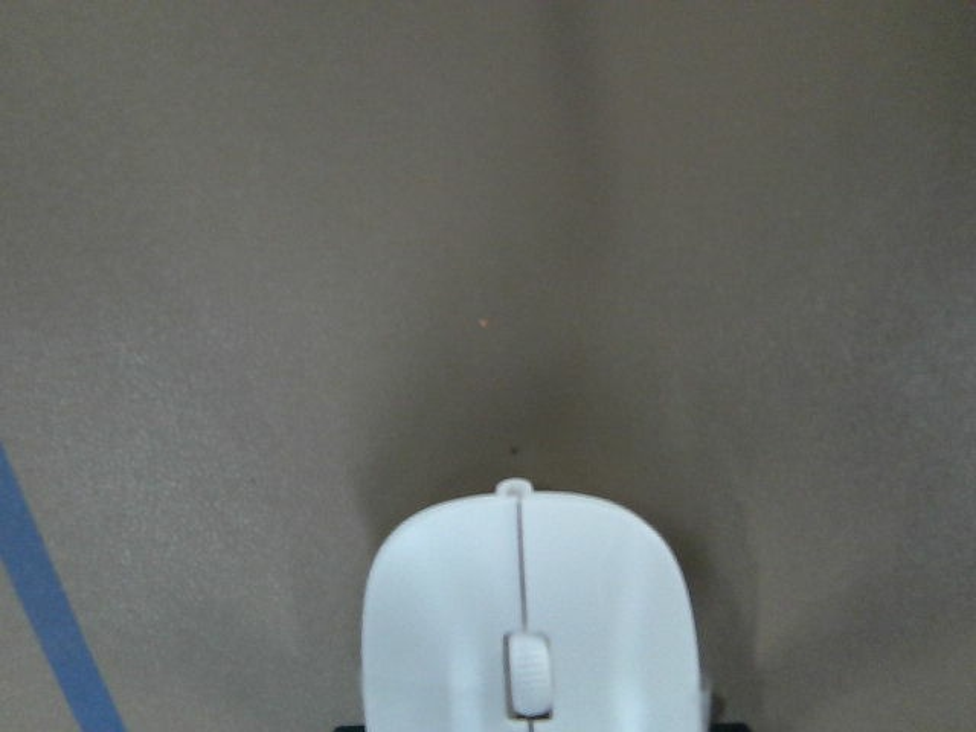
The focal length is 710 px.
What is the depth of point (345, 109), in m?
0.115
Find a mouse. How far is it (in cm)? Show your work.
Position in the image: (526, 609)
Opposite edges: (363, 604), (690, 604)
Size in pixels = 690 - 363 = 327 px
Physical size ≈ 5.2 cm
Distance = focal length × physical size / size in pixels = 710 × 5.2 / 327 = 11.3 cm
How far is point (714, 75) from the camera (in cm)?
11.1
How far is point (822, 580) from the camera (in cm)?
14.3
